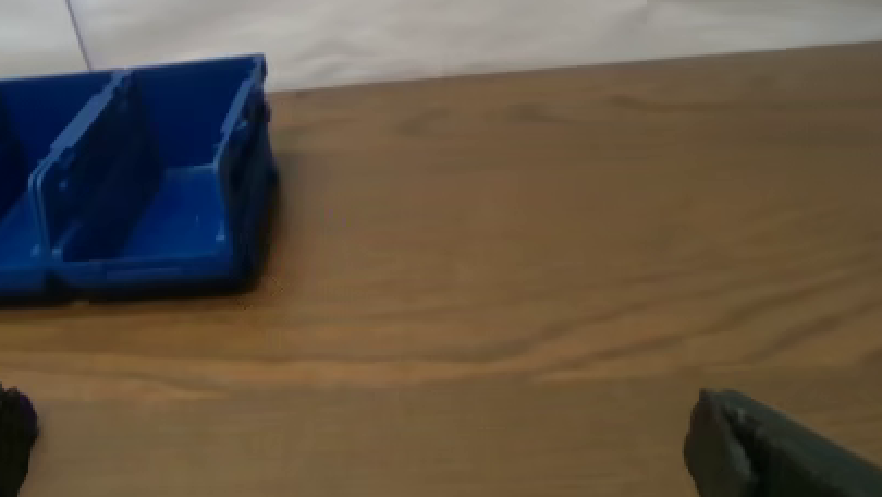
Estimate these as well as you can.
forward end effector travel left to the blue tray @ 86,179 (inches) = 11
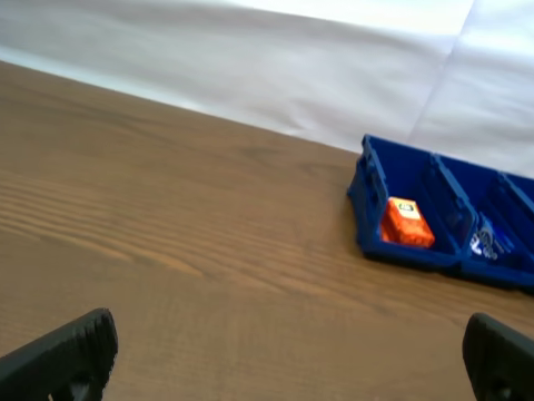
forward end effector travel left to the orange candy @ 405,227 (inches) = 11
